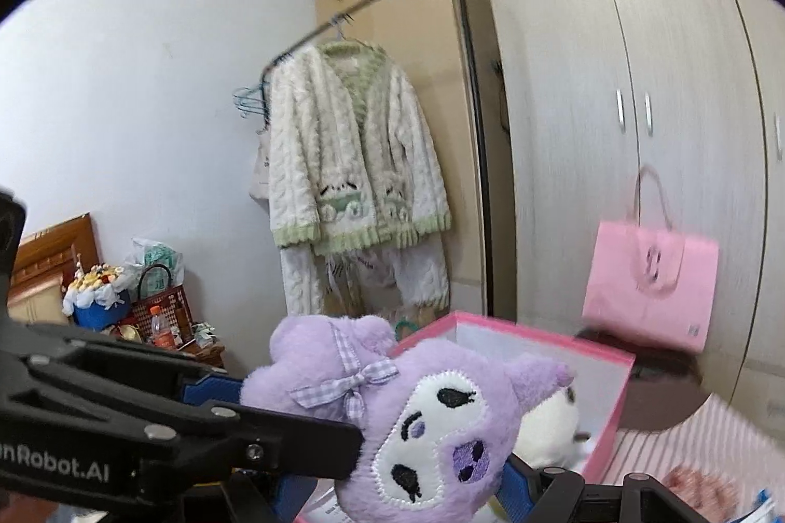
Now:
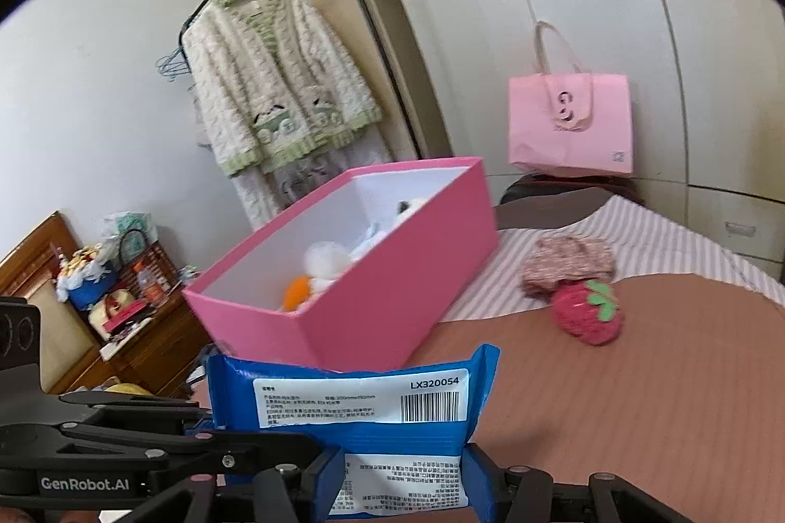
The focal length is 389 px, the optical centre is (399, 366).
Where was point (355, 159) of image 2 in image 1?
[410, 263]
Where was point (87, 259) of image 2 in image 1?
[104, 281]
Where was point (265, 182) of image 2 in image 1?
[314, 263]
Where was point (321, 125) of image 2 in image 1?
[389, 219]
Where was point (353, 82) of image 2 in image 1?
[432, 179]
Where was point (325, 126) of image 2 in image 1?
[391, 220]
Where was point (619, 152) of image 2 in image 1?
[696, 325]
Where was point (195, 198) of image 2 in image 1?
[232, 252]
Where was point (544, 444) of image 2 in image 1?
out of view
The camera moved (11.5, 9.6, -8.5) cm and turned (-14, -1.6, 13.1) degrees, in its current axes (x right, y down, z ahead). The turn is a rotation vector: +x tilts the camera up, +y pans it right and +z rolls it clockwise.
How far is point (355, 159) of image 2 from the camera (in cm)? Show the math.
Match in image 1: (410, 263)
Lens distortion: too large to triangulate
Depth ~ 125.4 cm
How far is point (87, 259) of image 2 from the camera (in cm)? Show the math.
Match in image 1: (104, 281)
Lens distortion: too large to triangulate
Depth ~ 97.9 cm
